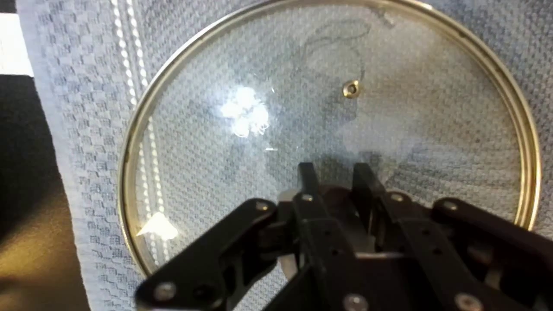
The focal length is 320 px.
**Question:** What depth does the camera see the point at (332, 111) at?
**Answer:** 196 mm

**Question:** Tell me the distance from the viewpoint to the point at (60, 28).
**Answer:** 185 mm

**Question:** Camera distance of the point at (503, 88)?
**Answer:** 186 mm

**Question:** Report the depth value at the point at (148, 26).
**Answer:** 185 mm

